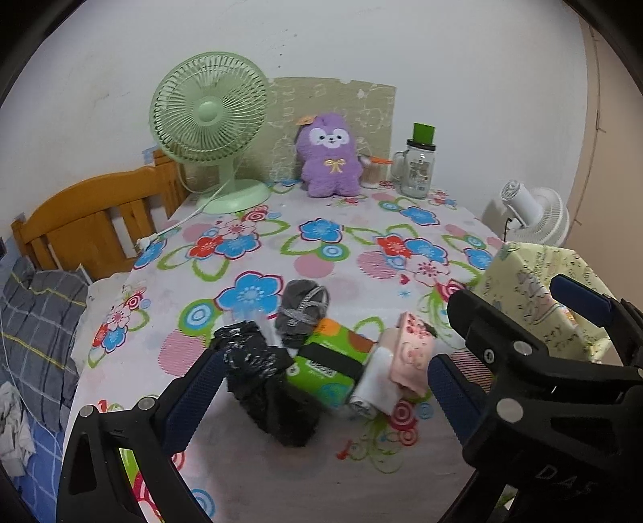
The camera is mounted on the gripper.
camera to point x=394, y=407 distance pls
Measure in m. It's roughly 0.175 m from the lens.
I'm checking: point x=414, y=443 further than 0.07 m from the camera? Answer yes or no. Yes
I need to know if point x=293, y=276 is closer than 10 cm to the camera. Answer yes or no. No
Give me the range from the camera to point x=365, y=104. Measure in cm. Around 51.8 cm.
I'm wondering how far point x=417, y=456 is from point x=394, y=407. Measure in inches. Around 1.9 in, point to point.
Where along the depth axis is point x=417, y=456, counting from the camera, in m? The depth is 0.150 m.
